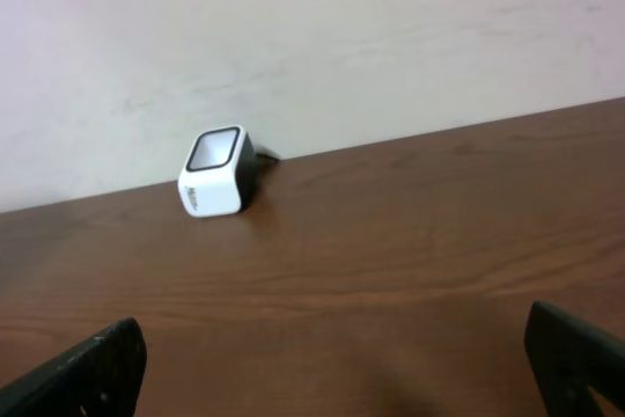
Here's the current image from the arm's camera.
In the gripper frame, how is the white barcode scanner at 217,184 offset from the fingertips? 146 mm to the left / 108 mm down / 390 mm forward
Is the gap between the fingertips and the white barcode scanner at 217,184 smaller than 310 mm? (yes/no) no
